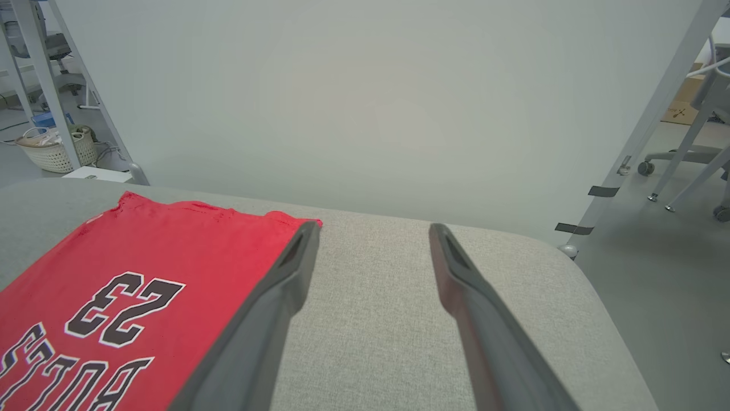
[INFO] the garment seen at (143, 273) distance from viewpoint: 334 mm.
[INFO] pixel (71, 260) depth value: 348 mm.
[INFO] farther-by pixel (561, 136) vs pixel (50, 295): 153 mm.
[INFO] estimated depth of pixel (579, 278): 375 mm.
[INFO] estimated 3D distance, the garment seen at (143, 273) to pixel (561, 136): 643 mm.
[INFO] pixel (669, 214) → pixel (50, 295) length: 1762 mm.
[INFO] which farther pixel (669, 214) vs pixel (287, 287): Pixel (669, 214).
[INFO] camera-to-pixel (489, 331) distance: 66 mm.
